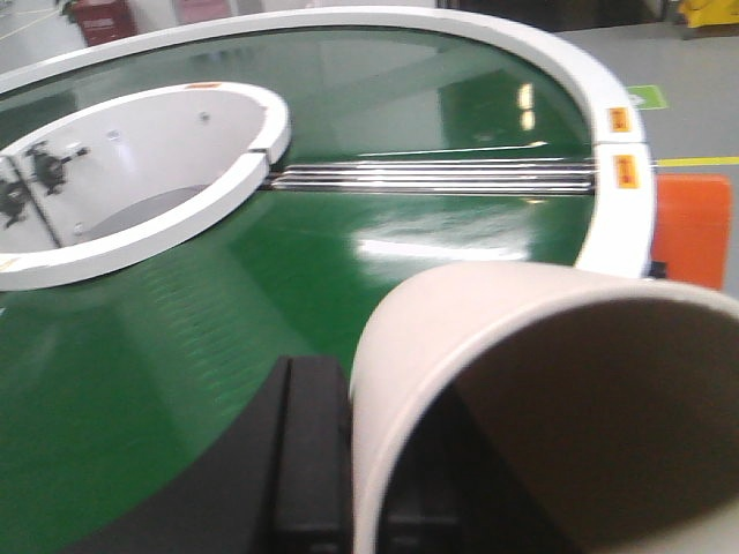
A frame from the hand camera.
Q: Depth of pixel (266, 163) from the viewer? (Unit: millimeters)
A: 913 mm
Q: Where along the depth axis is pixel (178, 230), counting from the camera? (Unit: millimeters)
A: 785 mm
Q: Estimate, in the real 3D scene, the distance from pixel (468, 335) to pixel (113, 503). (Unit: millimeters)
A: 497 mm
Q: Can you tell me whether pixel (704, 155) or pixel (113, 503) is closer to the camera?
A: Pixel (113, 503)
